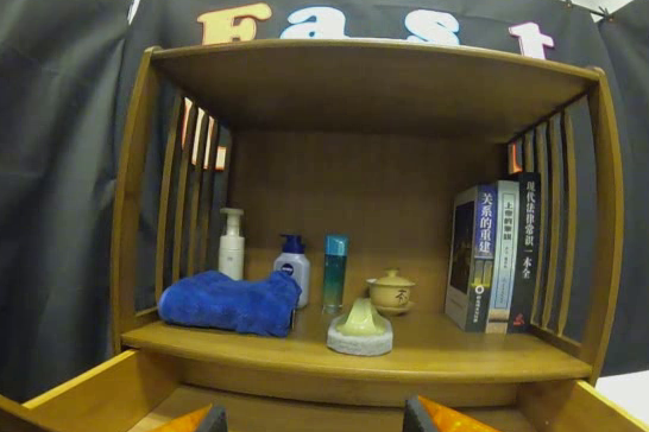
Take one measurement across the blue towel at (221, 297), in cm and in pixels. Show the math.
True span: about 16.9 cm
Endpoints: (164, 291), (294, 306)
Apparent span = sqrt((294 - 164)^2 + (306 - 291)^2) = 131 px
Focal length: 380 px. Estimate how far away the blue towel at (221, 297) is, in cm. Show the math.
Distance = focal length * true span / apparent span = 380 * 16.9 / 131 = 49.0 cm
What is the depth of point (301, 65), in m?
0.43
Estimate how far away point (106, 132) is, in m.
1.13
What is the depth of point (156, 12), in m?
1.21
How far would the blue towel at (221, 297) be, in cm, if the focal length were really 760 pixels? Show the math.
Distance = focal length * true span / apparent span = 760 * 16.9 / 131 = 98.0 cm
